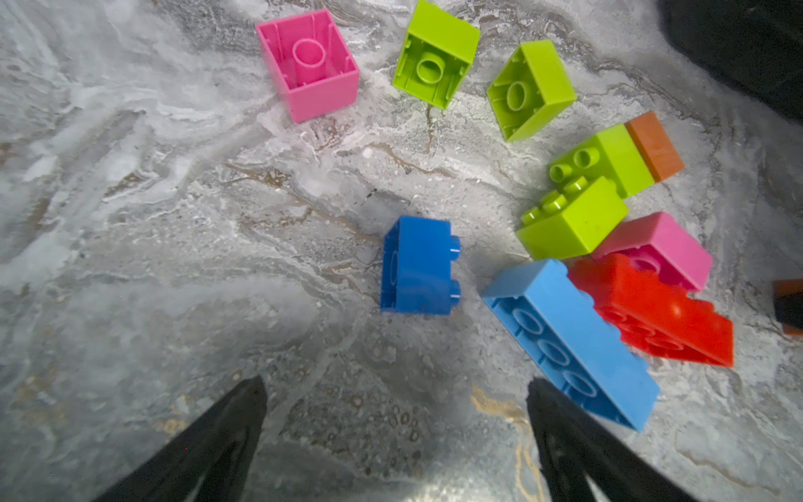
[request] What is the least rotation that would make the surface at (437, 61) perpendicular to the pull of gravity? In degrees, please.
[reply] 83
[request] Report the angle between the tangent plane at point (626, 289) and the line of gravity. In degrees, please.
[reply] 88
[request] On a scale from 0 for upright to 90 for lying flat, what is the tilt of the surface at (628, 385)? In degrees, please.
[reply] 89
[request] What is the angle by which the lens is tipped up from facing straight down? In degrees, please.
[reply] 18
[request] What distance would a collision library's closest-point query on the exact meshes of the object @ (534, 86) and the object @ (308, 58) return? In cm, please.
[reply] 7.8
